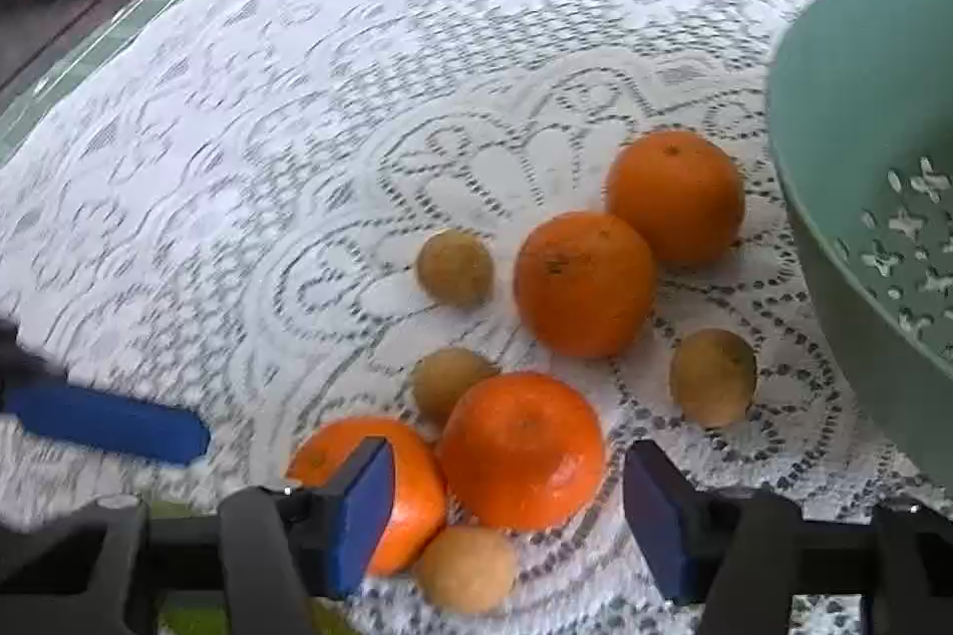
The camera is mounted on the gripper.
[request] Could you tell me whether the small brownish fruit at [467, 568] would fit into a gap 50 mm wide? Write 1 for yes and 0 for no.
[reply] 1
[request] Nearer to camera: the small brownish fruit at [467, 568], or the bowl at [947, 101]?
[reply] It's the small brownish fruit.
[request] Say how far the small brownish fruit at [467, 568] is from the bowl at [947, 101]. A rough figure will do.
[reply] That's roughly 222 mm.
